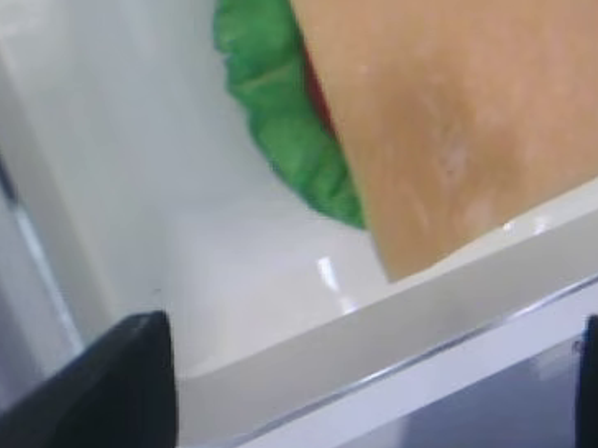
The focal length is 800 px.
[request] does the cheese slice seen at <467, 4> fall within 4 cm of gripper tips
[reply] no
